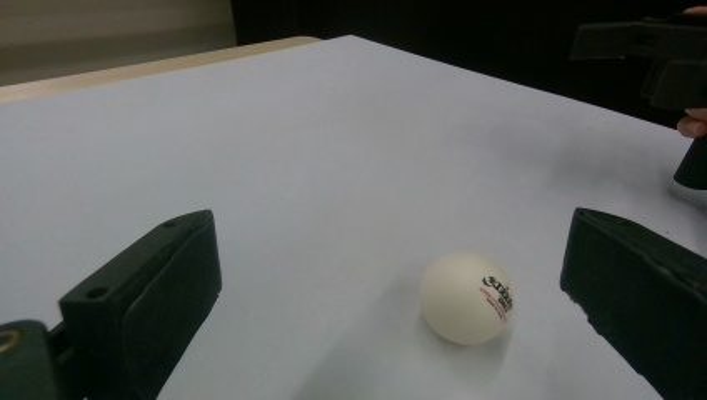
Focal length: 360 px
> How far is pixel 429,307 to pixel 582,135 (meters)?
My estimate is 0.317 m.
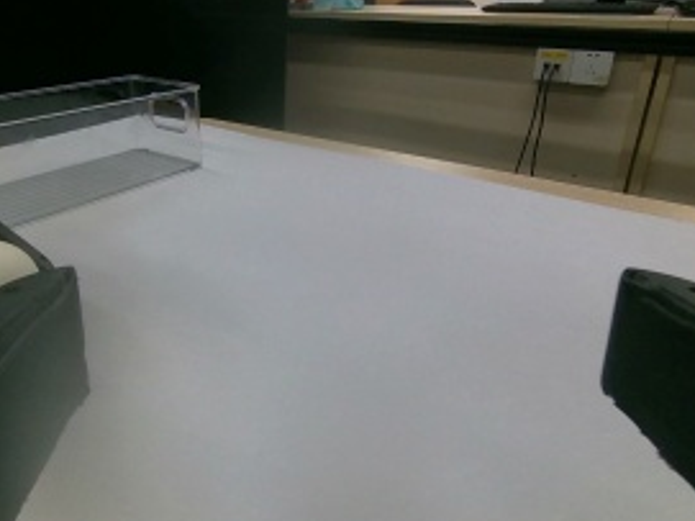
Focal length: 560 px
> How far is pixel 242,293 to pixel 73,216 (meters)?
My estimate is 0.177 m.
